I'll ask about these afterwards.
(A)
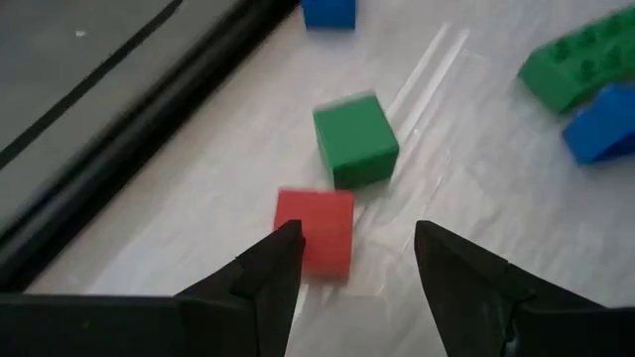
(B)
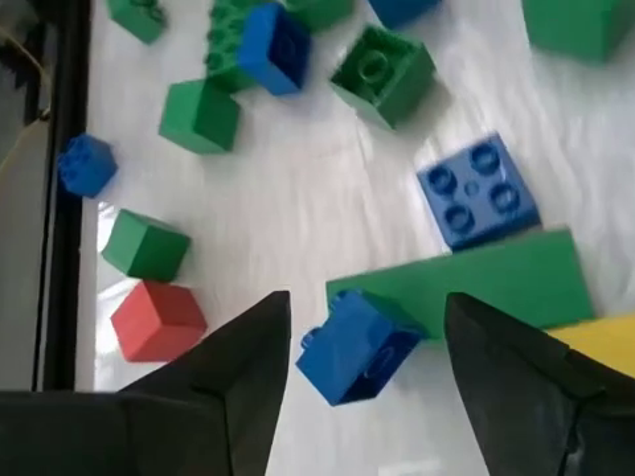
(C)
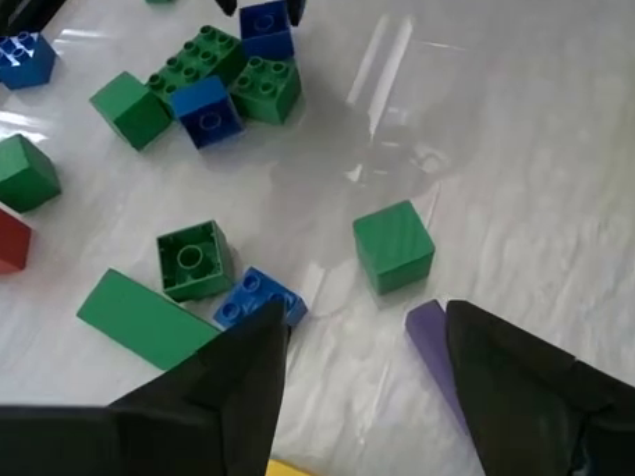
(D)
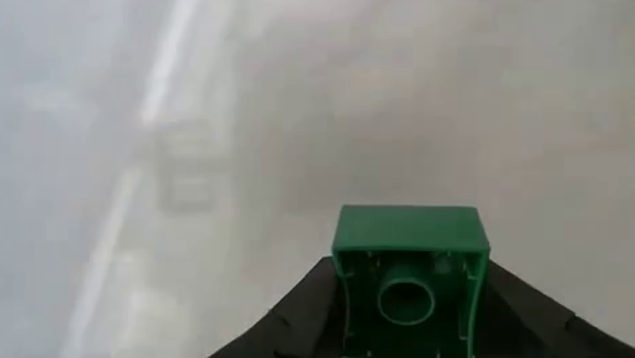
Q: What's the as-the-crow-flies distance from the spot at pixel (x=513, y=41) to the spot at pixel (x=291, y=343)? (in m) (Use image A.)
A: ~0.205 m
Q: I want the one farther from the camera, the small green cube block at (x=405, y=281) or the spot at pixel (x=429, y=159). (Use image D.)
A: the spot at pixel (x=429, y=159)
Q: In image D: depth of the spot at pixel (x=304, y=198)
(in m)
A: Maybe 0.157 m.
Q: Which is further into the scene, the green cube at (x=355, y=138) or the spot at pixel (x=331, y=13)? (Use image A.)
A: The spot at pixel (x=331, y=13), by depth.
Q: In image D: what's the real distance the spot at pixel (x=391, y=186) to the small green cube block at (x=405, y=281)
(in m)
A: About 0.076 m, straight-line.
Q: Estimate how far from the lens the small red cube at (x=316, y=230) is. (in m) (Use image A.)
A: 0.119 m, roughly.
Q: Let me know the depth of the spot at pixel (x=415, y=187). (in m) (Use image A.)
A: About 0.156 m from the camera.
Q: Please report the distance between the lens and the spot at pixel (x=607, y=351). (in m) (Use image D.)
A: It's roughly 0.058 m from the lens.
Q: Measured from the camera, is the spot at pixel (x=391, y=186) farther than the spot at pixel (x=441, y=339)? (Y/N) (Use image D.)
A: Y
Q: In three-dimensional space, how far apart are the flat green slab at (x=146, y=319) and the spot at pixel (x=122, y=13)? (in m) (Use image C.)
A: Around 0.265 m.
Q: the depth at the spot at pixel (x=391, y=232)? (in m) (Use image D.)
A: 0.088 m or so.
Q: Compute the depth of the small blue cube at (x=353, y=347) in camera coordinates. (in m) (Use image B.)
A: Looks like 0.134 m.
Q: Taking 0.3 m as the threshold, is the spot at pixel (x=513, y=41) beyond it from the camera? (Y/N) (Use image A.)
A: N
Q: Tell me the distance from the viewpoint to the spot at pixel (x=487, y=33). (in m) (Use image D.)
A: 0.150 m, roughly.
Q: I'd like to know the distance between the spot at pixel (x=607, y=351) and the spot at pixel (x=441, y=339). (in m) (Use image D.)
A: Close to 0.040 m.
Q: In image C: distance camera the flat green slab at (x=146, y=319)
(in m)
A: It's roughly 0.220 m from the lens.
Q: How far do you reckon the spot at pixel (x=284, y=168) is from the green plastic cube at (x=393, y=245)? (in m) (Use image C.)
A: I get 0.093 m.
